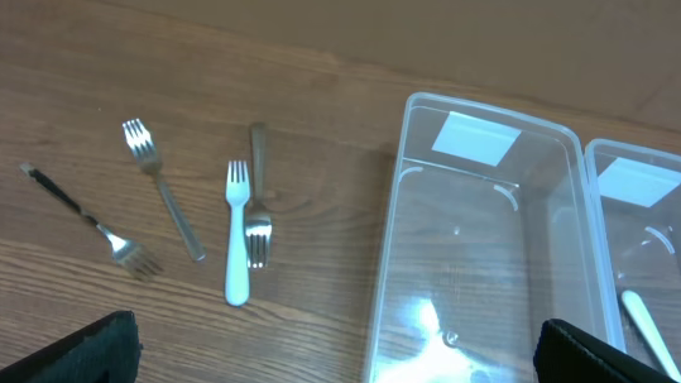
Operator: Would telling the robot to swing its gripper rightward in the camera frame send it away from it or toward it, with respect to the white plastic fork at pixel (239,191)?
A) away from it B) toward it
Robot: A)
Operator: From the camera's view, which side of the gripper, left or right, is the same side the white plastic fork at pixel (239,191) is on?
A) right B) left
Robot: B)
